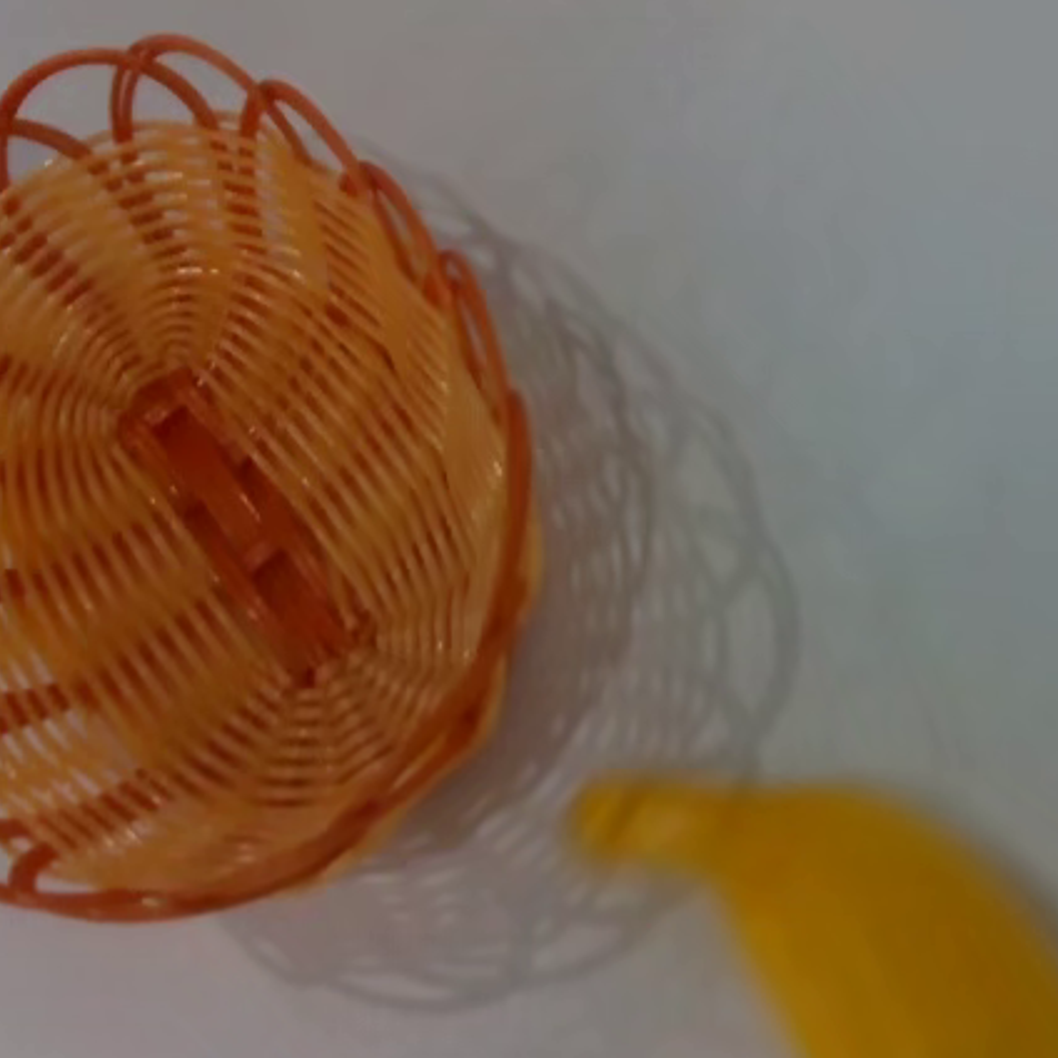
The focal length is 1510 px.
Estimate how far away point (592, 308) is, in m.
0.284
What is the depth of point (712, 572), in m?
0.252
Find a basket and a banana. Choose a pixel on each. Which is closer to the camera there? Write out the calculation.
Basket: at (193, 555), depth ≈ 28.4 cm
Banana: at (954, 1041), depth ≈ 19.8 cm
Compare the depths: 19.8 < 28.4
Closer to the camera: banana
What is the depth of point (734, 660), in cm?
24.4
